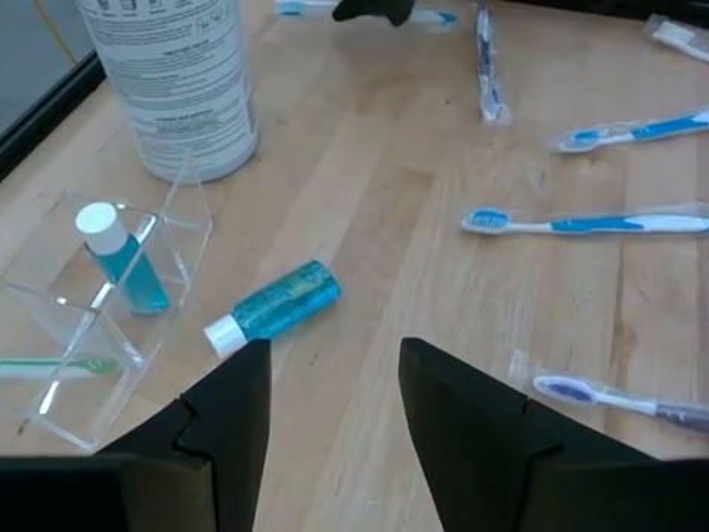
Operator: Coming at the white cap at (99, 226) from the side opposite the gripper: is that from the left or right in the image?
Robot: left
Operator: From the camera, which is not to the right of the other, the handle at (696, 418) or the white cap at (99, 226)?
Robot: the white cap
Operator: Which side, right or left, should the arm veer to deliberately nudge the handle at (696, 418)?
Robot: right
